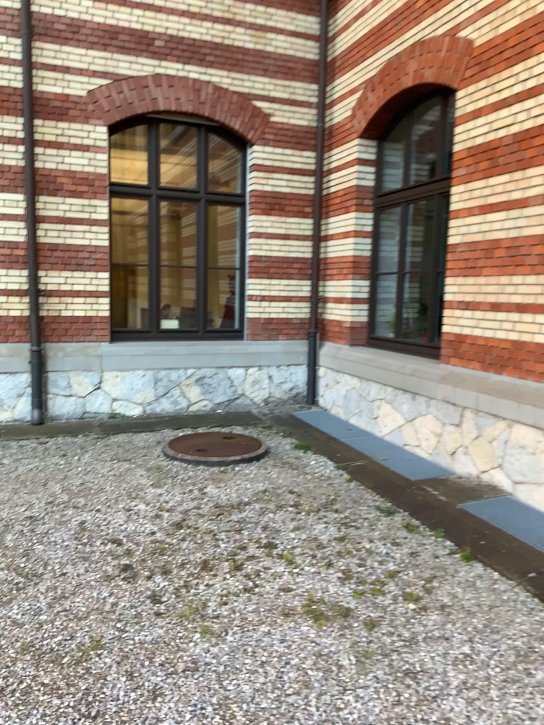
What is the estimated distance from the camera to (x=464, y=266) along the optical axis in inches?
195

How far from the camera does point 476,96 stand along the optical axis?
15.6ft

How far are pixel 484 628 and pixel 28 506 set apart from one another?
116 inches

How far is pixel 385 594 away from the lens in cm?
304

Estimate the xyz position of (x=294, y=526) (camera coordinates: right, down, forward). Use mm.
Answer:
(154, 1110, 3838)

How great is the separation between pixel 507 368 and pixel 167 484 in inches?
109

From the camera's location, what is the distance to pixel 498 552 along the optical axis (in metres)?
3.51

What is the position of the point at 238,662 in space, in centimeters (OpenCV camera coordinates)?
(-14, 127, 246)

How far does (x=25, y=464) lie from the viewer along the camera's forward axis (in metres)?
4.96

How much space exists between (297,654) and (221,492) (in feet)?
6.41

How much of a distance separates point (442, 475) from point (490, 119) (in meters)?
2.82

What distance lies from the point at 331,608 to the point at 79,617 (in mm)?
1187

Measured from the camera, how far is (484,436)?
4.81 meters

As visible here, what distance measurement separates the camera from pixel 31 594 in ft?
9.64

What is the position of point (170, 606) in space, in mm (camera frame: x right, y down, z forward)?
(-485, 1209, 2863)

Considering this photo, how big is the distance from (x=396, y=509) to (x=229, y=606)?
170cm

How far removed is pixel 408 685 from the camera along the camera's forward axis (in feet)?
7.75

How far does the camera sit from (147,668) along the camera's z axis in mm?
2410
